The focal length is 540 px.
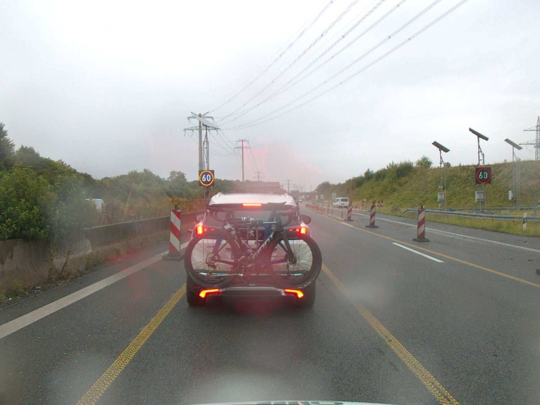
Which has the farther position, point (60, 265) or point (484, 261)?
point (484, 261)

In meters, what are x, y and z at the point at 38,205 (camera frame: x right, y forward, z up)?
(-4.14, 9.76, -0.05)

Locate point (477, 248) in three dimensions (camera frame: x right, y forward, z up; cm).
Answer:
(660, 1734, -138)

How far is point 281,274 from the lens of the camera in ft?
22.2

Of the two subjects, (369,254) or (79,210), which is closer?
(79,210)

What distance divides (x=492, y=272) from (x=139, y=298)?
24.6 ft

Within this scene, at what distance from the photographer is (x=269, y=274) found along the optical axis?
22.5 ft

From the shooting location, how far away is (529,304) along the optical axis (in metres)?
8.03

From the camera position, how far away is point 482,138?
4023 cm

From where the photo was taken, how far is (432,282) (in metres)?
10.0

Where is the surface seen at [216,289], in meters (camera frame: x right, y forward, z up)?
(-0.62, 6.38, -0.97)

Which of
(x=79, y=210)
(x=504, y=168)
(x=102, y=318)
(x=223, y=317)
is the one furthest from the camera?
(x=504, y=168)

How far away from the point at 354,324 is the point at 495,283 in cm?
469

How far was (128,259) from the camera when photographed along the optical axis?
13.4 meters

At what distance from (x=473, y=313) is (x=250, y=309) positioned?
123 inches

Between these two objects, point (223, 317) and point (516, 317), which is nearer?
point (223, 317)

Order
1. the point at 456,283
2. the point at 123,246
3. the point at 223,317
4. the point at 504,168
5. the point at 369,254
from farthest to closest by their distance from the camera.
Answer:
the point at 504,168 > the point at 369,254 > the point at 123,246 > the point at 456,283 > the point at 223,317

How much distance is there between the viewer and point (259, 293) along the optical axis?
252 inches

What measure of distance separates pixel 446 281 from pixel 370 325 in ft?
13.8

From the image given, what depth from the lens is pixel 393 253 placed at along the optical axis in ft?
51.3

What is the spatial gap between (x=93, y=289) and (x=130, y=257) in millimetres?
4621

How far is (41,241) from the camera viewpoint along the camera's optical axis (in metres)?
9.38

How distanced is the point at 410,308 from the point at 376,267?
15.6 feet
